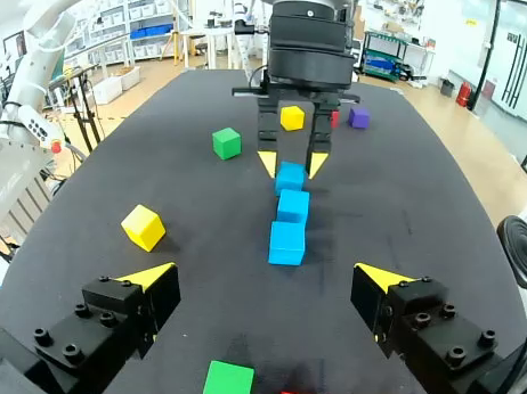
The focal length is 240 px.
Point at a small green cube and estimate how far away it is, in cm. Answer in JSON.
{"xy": [227, 140], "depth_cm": 31.9}
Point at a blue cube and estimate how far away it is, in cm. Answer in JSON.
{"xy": [285, 236], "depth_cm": 21.1}
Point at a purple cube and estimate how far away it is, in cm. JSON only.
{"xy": [359, 117], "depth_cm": 42.0}
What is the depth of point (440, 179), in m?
0.336
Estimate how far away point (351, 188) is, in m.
0.307
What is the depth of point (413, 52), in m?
3.423
